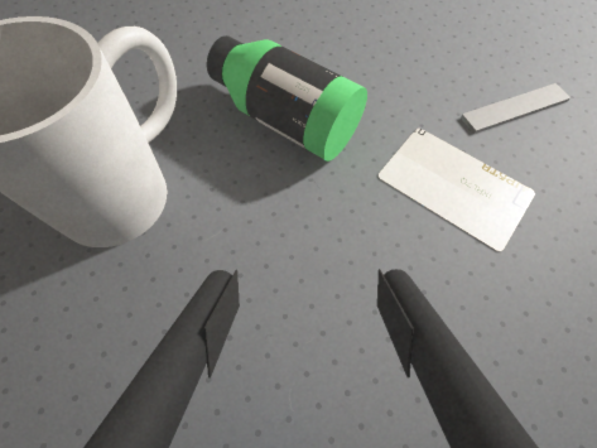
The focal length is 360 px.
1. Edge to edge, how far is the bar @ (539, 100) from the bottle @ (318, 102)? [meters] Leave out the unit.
0.076
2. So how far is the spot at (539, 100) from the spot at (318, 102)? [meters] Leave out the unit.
0.177
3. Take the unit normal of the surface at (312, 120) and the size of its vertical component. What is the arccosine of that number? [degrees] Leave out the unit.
56
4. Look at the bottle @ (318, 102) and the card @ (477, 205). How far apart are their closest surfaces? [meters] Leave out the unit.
0.030
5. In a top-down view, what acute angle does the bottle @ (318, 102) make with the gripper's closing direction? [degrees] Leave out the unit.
36
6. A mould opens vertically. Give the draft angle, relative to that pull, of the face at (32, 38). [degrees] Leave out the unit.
0
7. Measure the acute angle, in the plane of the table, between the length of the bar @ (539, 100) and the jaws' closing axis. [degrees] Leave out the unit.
23
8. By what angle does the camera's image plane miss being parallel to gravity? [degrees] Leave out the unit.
62
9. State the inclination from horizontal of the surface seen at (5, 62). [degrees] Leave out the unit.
89
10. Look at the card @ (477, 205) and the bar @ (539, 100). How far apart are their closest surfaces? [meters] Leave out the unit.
0.020
